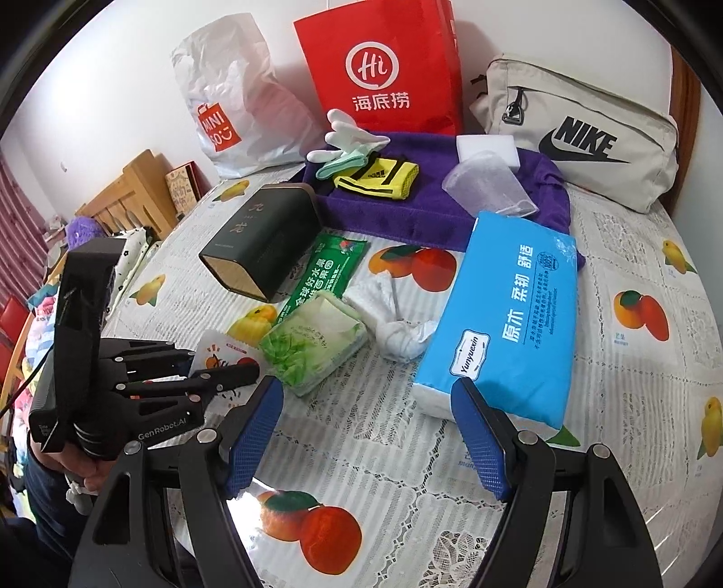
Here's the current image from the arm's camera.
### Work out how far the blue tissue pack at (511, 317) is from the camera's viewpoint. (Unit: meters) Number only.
0.144

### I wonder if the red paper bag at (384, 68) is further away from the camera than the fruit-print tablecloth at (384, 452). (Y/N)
Y

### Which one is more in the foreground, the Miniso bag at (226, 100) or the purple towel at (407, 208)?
purple towel

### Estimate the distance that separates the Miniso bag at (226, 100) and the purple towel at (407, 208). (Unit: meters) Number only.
0.367

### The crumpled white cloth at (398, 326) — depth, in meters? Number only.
0.206

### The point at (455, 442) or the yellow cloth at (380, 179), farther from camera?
yellow cloth at (380, 179)

